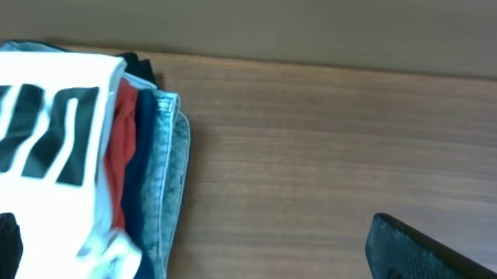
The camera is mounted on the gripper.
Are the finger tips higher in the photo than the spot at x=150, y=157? No.
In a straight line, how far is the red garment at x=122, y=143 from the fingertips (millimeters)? 228 mm in a straight line.
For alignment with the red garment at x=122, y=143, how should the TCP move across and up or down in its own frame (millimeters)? Move the gripper 65 mm to the left and 97 mm down.
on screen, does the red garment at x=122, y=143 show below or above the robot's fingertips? In the image, the red garment at x=122, y=143 is above the robot's fingertips.
